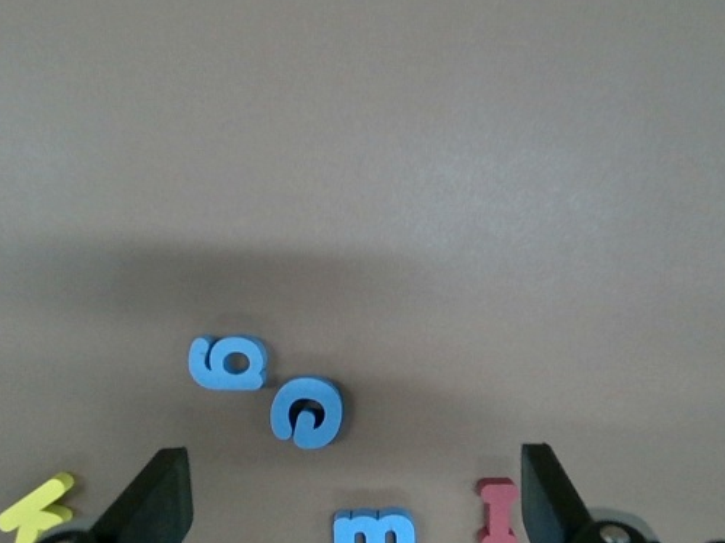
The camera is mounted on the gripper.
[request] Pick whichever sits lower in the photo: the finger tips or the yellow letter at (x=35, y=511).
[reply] The yellow letter at (x=35, y=511) is lower in the photo.
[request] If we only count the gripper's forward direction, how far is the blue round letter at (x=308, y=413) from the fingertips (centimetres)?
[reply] Still 8 centimetres.
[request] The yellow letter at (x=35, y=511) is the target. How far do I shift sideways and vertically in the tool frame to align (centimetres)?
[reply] In the gripper's frame, pointing the fingers straight at the yellow letter at (x=35, y=511) calls for a shift of 15 centimetres to the left and 6 centimetres down.
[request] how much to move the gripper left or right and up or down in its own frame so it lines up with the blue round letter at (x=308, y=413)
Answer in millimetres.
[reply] You'd move 26 millimetres to the left and 22 millimetres down.
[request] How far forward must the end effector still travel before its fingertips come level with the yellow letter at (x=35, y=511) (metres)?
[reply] Roughly 0.08 metres ahead of the tips.
